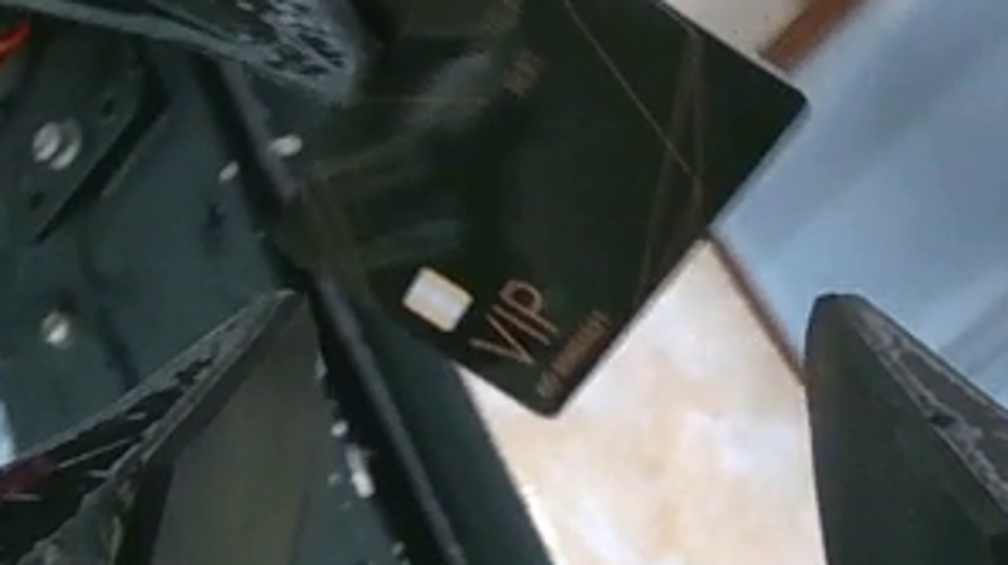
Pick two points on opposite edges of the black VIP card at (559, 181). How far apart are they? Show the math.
Actual size: about 4.8 cm
Edge pixels: (375, 63), (677, 257)
Size in pixels = sqrt((677 - 375)^2 + (257 - 63)^2) = 359 px
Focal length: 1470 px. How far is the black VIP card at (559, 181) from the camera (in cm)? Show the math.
Distance from the camera = focal length * actual size / size in pixels = 1470 * 4.8 / 359 = 19.7 cm
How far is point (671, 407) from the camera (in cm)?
29.3
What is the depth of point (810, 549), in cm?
26.8
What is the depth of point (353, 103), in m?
0.200
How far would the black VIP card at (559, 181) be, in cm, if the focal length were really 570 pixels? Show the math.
Distance from the camera = focal length * actual size / size in pixels = 570 * 4.8 / 359 = 7.6 cm
